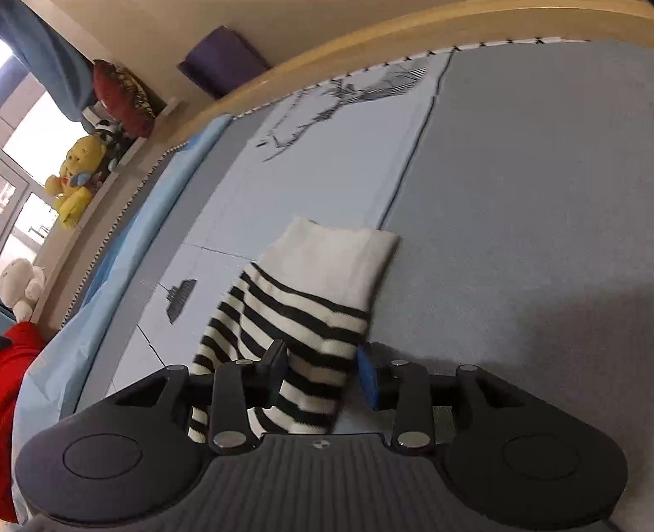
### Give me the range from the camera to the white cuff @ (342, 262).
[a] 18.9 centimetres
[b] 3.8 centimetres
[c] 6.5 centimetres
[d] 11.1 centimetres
a

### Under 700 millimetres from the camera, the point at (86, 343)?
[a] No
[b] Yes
b

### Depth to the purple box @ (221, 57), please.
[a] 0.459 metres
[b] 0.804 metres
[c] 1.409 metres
b

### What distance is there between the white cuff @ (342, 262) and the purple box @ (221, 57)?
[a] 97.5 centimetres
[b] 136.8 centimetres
a

